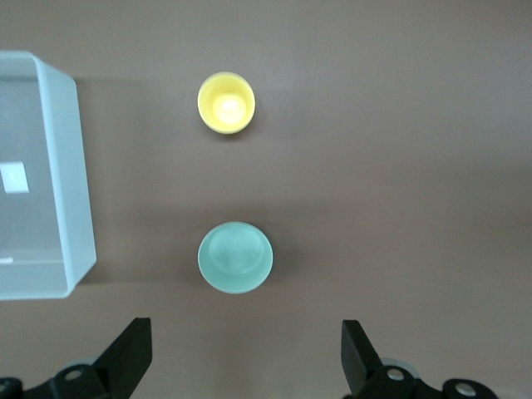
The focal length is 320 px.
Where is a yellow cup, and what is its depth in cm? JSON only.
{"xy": [226, 99], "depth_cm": 50.5}
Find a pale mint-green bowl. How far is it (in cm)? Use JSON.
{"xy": [235, 253], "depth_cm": 56.4}
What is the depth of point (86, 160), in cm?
51.3
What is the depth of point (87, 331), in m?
0.575
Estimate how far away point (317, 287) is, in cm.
58.7
